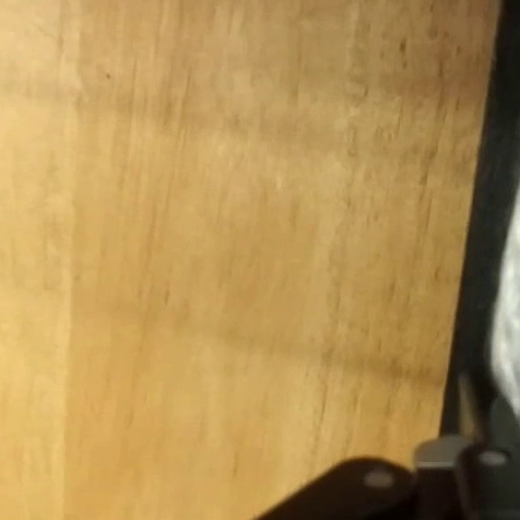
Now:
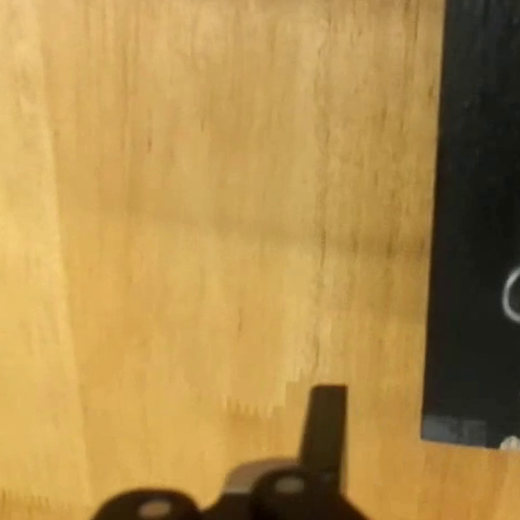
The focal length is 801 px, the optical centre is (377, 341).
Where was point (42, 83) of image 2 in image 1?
[70, 233]
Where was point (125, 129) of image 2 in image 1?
[145, 280]
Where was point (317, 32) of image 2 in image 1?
[337, 213]
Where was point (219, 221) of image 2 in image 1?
[225, 370]
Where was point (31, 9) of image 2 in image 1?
[70, 168]
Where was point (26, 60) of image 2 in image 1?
[59, 211]
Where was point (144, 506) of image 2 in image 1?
on the gripper
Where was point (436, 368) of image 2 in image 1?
out of view
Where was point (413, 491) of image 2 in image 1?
out of view
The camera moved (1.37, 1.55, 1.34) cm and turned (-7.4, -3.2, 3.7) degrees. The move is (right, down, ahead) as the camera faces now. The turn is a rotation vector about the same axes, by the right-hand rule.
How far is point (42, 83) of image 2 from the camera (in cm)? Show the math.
Match in image 1: (70, 233)
Lens distortion: small
Without the rotation = (70, 233) rotated by (7.4, 3.2, -3.7) degrees = (104, 147)
Disparity in y = 147 − 83 = 64 px
Pixels from centre = 147 − 341 = -194 px
Depth = (focal length × move down − pixels from centre × move ahead) / disparity = (801 × 1.55 − (-194) × 1.34) / 64 = (1241.55 − (-259.96)) / 64 = 1501.51 / 64 = 23.5 cm
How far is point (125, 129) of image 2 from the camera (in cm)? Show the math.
Match in image 1: (145, 280)
Lens distortion: small
Without the rotation = (145, 280) rotated by (7.4, 3.2, -3.7) degrees = (182, 190)
Disparity in y = 190 − 129 = 61 px
Pixels from centre = 190 − 341 = -151 px
Depth = (focal length × move down − pixels from centre × move ahead) / disparity = (801 × 1.55 − (-151) × 1.34) / 61 = (1241.55 − (-202.34)) / 61 = 1443.89 / 61 = 23.7 cm
